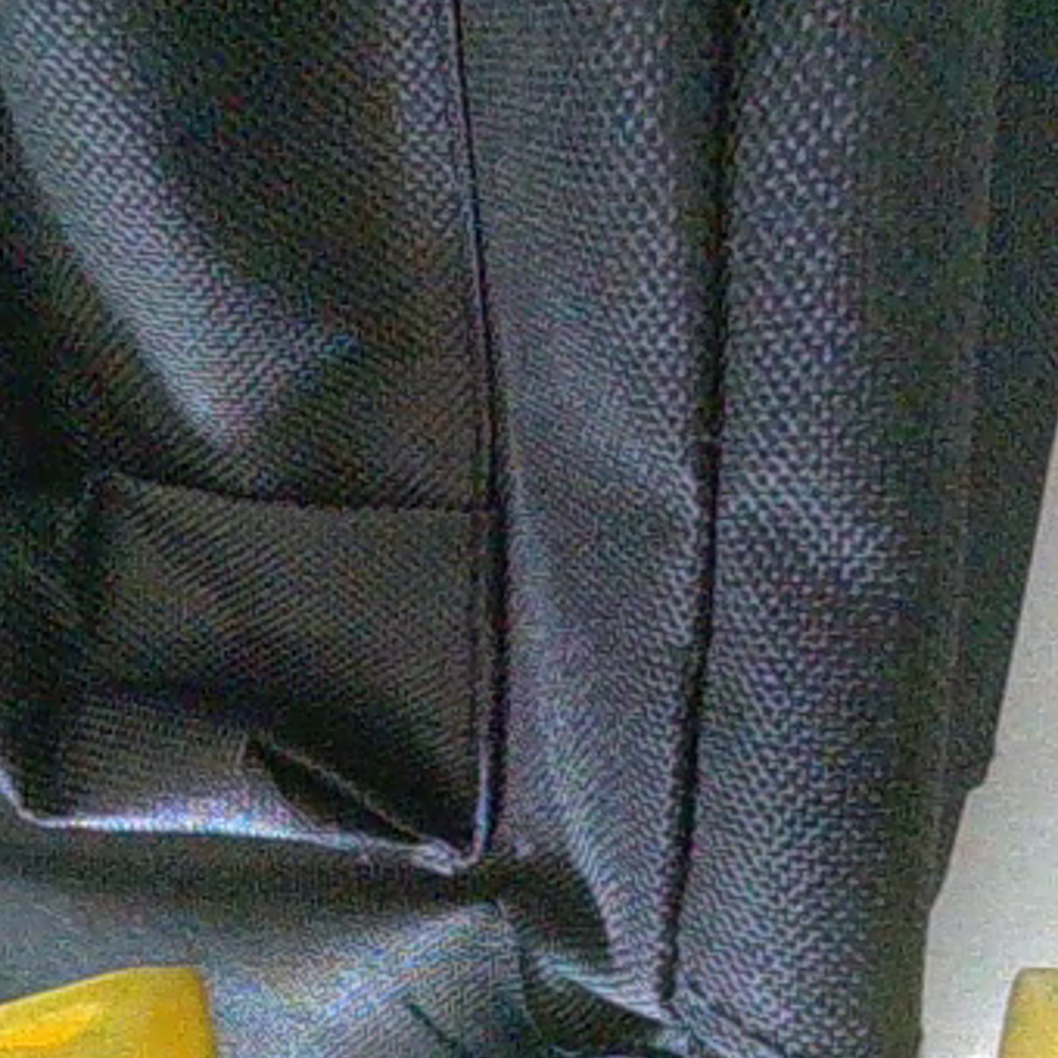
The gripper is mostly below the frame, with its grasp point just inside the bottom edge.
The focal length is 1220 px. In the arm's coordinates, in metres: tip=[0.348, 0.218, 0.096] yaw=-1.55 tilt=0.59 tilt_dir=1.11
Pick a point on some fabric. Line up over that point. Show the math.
Fabric: pixel (359, 499)
Spot straight below the gripper: (689, 958)
Gap right in the picture ≈ -0.052 m
Gap up in the picture ≈ 0.035 m
Picture right, in the arm's axes = (cos(yaw), sin(yaw)) = (cos(-1.55), sin(-1.55)) = (0.021, -1.000)
Picture up, in the arm's axes = (-sin(yaw), cos(yaw)) = (1.000, 0.021)
Move = gap right * picture right + gap up * picture up = -0.052 * (0.021, -1.000) + 0.035 * (1.000, 0.021) = (0.034, 0.053) m
Target = tip + move = (0.348, 0.218) + (0.034, 0.053) = (0.382, 0.271) m
Distance to move = sqrt(0.034^2 + 0.053^2) = 0.063 m
Lined up to begin with (within 0.02 m)? 0.063 >= 0.02, so no
